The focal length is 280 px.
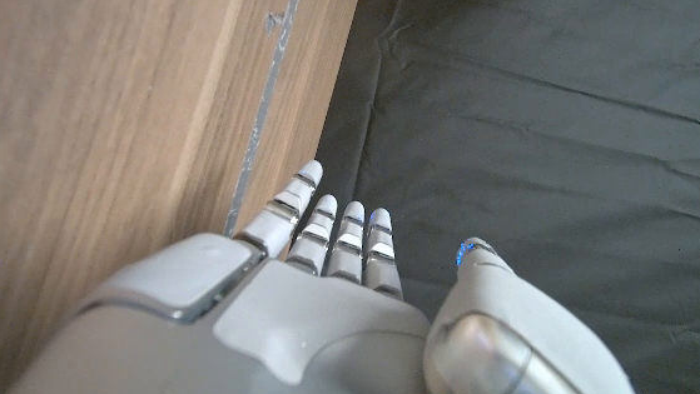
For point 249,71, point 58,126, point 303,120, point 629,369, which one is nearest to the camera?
point 58,126

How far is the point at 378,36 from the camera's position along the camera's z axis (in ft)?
1.752

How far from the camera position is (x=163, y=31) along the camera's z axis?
0.441 feet

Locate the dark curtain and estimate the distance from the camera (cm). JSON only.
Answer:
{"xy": [584, 118], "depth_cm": 51.0}

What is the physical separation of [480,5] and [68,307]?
0.662m

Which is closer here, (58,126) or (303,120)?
(58,126)

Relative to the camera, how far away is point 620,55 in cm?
51.5

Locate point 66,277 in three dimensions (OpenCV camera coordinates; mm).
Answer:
(-113, 30, 116)

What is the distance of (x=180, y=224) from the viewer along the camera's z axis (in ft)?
0.592

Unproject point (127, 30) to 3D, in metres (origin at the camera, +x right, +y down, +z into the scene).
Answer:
(-0.087, -0.060, 0.118)

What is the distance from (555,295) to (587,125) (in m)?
0.303

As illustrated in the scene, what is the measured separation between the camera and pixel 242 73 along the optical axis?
0.685ft

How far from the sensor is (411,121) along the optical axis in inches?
20.41

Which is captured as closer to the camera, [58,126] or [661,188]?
[58,126]

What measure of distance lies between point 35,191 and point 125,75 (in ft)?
0.169

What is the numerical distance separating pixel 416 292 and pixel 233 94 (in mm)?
428

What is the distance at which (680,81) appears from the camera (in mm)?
510

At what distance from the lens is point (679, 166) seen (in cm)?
50.3
